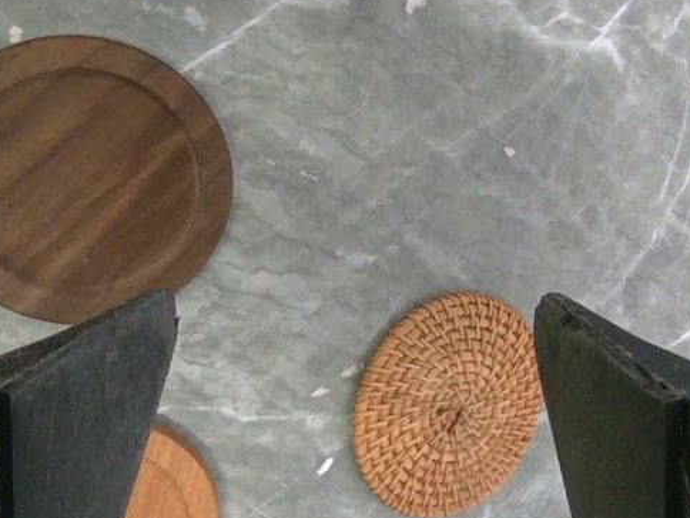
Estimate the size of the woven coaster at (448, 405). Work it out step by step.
Physical size ~ 9.8 cm
Edges: (396, 510), (500, 302)
Size in the image = sqrt((500 - 396)**2 + (510 - 302)**2) = 233 px
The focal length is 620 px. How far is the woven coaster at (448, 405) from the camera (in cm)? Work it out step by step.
Depth = focal length * physical size / size in the image = 620 * 9.8 / 233 = 26.1 cm
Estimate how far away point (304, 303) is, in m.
0.236
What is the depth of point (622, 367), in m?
0.095
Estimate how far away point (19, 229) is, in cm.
18.7
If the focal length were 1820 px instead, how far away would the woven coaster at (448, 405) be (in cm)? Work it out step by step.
Depth = focal length * physical size / size in the image = 1820 * 9.8 / 233 = 76.5 cm
